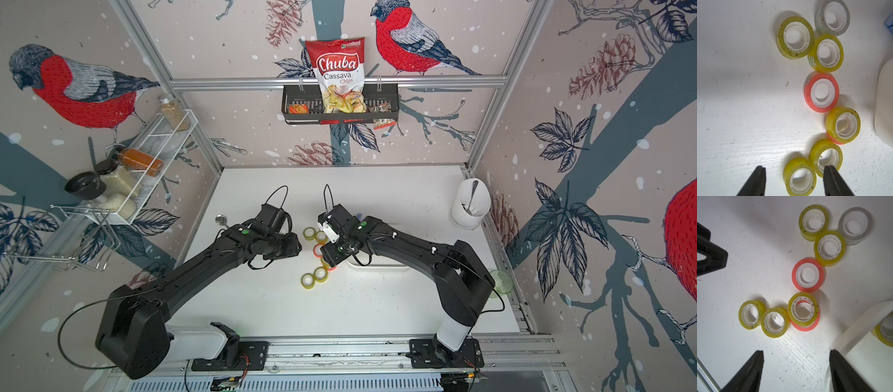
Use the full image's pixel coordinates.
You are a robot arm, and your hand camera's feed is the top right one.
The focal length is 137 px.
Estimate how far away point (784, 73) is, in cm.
18.8
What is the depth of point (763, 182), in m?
0.09
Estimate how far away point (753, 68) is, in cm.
17.6
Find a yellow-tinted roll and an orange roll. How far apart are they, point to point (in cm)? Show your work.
Yellow-tinted roll: at (788, 172), depth ≈ 18.8 cm
Orange roll: at (807, 94), depth ≈ 19.3 cm
Offset across the image ≈ 10.3 cm
Depth offset = 19.3 − 18.8 = 0.5 cm
Distance = √(offset across the image² + depth offset²) = √(10.3² + 0.5²) = 10.3 cm
